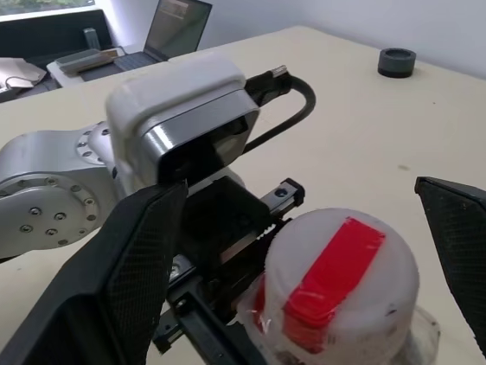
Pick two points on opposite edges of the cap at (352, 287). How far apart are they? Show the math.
Real size ≈ 3.9 cm
Edge pixels: (265, 281), (415, 293)
Apparent size = √((415 − 265)² + (293 − 281)²) = 150 px
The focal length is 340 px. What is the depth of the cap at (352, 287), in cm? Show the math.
Depth = focal length × real size / apparent size = 340 × 3.9 / 150 = 8.8 cm
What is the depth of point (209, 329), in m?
0.124
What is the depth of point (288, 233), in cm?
9.7
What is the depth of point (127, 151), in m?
0.117
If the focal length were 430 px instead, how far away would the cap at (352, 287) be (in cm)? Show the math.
Depth = focal length × real size / apparent size = 430 × 3.9 / 150 = 11.2 cm
